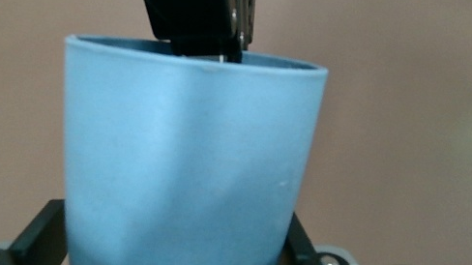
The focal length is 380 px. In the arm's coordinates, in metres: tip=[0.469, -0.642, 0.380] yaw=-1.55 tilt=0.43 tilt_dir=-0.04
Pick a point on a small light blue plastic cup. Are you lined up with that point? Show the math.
Small light blue plastic cup: at (187, 150)
Where the gripper would land: (168, 226)
Error right in the image: about 0.008 m
Error up in the image: about 0.019 m
Image right, in the arm's axes = (cos(yaw), sin(yaw)) = (cos(-1.55), sin(-1.55)) = (0.021, -1.000)
Image up, in the arm's axes = (-sin(yaw), cos(yaw)) = (1.000, 0.021)
Move = error right * image right + error up * image up = 0.008 * (0.021, -1.000) + 0.019 * (1.000, 0.021) = (0.019, -0.008) m
Target = tip + move = (0.469, -0.642) + (0.019, -0.008) = (0.488, -0.650) m
Distance to move = sqrt(0.019^2 + (-0.008)^2) = 0.021 m
Lined up (within 0.02 m)? 0.021 >= 0.02, so no
